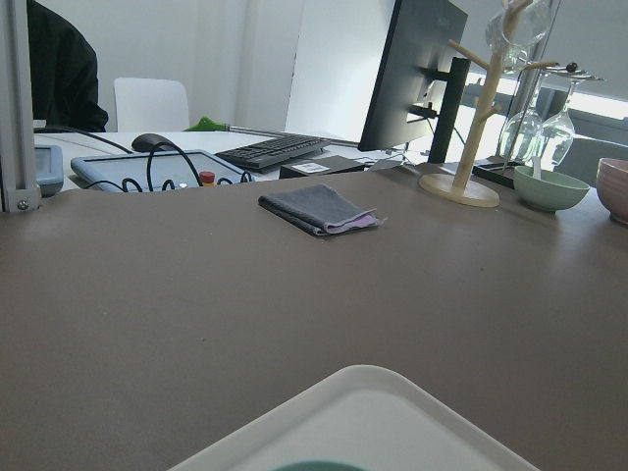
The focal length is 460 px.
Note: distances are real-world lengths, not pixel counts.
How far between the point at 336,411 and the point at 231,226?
29.3 centimetres

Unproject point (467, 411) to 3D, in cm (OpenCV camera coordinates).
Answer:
(10.6, 12.0, 31.5)

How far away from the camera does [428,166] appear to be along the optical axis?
39.65 inches

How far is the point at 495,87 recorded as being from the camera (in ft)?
2.52

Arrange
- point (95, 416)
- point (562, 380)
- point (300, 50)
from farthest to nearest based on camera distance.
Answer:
point (300, 50), point (562, 380), point (95, 416)

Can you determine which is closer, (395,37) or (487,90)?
(487,90)

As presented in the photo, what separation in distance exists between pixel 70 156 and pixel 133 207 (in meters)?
0.52

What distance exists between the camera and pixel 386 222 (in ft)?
2.09

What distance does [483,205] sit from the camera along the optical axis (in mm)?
796

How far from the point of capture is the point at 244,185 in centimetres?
67.2

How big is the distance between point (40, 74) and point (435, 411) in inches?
52.97

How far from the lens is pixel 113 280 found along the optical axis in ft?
1.26

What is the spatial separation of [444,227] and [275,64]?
6.377ft

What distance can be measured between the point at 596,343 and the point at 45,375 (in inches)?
17.96

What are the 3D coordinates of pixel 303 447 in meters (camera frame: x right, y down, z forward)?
(-0.006, 0.119, 0.259)

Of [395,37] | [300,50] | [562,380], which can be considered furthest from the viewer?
[300,50]

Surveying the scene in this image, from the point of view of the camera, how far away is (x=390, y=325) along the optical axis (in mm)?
397

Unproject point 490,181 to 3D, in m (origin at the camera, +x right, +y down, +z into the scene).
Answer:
(0.381, -0.124, 0.990)

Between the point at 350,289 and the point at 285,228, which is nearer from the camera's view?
the point at 350,289

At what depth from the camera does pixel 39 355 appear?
291mm

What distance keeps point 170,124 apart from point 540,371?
1.90 meters

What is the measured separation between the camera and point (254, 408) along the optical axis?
11.17 inches

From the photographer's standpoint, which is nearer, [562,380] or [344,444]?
[344,444]
